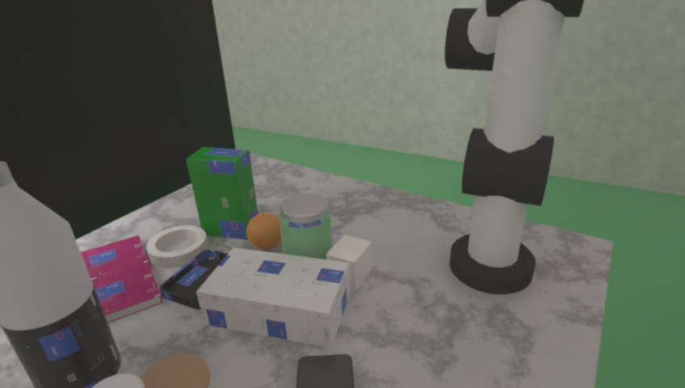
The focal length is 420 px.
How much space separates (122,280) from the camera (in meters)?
0.705

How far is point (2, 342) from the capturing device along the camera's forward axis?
61.2 cm

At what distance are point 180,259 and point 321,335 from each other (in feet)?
1.061

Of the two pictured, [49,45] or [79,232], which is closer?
[49,45]

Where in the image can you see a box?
(353,256)

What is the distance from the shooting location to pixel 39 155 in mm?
829

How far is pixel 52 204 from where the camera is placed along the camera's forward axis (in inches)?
34.23

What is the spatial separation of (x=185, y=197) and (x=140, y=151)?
0.158 m

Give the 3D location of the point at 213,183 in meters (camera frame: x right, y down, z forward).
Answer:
(-0.238, -0.020, 0.782)

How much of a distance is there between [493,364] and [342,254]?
10.50 inches

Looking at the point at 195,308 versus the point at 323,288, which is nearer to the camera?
the point at 323,288

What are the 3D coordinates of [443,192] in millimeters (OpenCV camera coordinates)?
(627, -8, 2636)

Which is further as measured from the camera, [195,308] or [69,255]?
[195,308]

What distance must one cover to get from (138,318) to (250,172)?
0.314m

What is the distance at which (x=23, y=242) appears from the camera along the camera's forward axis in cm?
39.2

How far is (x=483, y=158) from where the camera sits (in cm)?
59.9

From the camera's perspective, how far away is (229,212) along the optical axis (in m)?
0.805

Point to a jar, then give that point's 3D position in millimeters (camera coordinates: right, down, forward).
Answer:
[305,225], at (-57, 49, 655)

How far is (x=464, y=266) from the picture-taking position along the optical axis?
68.0 centimetres
